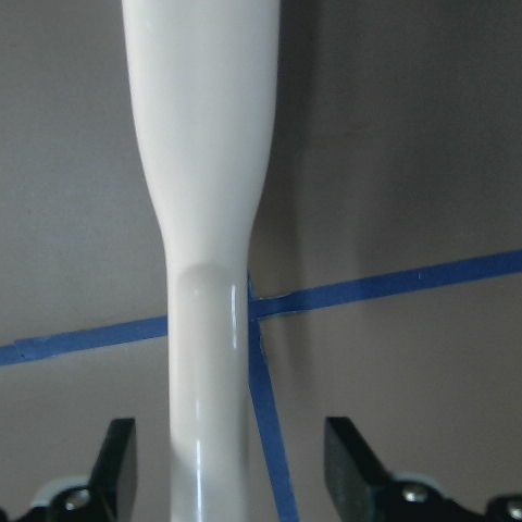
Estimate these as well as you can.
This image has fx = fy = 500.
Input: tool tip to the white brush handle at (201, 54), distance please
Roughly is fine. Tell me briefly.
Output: Measured from the fingertips, the white brush handle at (201, 54) is 12 cm away.
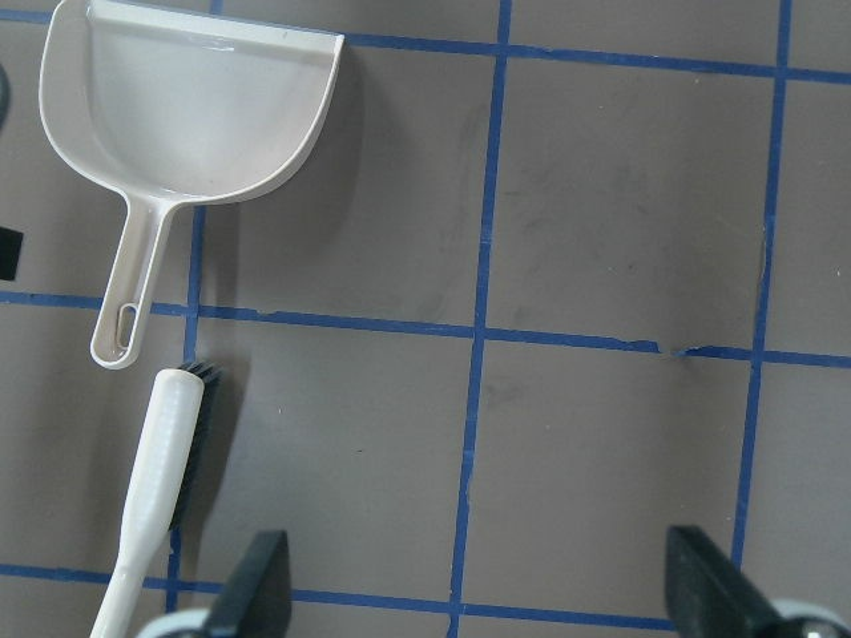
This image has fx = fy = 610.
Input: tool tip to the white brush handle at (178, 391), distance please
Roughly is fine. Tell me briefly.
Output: Measured from the fingertips, the white brush handle at (178, 391) is 37 cm away.
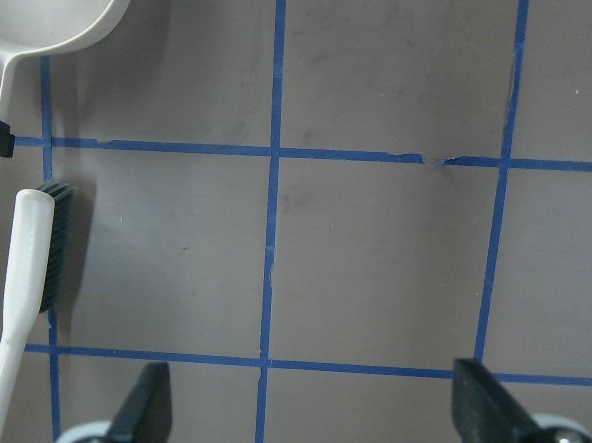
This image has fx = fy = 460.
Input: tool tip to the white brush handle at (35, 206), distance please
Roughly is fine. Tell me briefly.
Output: Measured from the fingertips, the white brush handle at (35, 206) is 38 cm away.
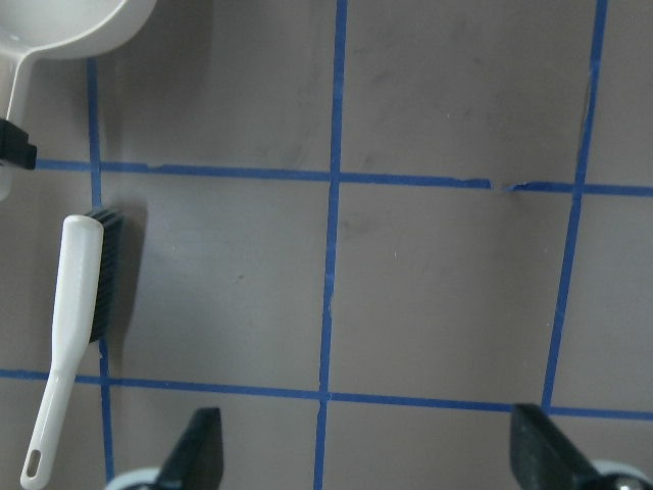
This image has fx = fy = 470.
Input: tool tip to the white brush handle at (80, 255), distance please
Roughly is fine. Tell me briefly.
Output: Measured from the fingertips, the white brush handle at (80, 255) is 37 cm away.
